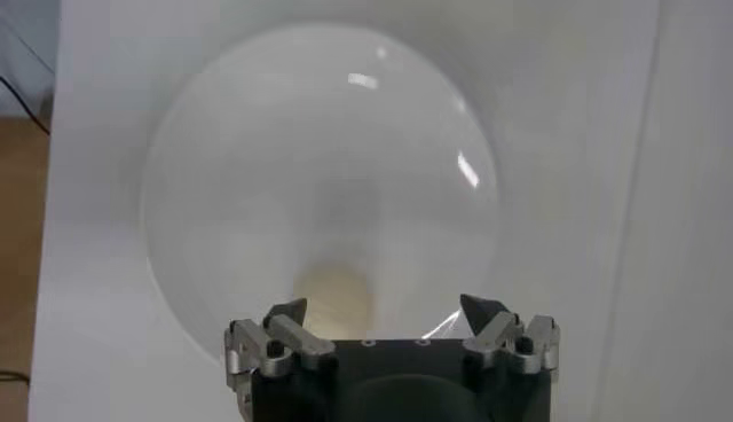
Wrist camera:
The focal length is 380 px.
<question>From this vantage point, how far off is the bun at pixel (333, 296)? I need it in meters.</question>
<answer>0.348 m</answer>
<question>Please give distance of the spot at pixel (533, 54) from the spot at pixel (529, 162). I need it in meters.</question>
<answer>0.112 m</answer>
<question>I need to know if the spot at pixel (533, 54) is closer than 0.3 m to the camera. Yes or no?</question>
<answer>no</answer>
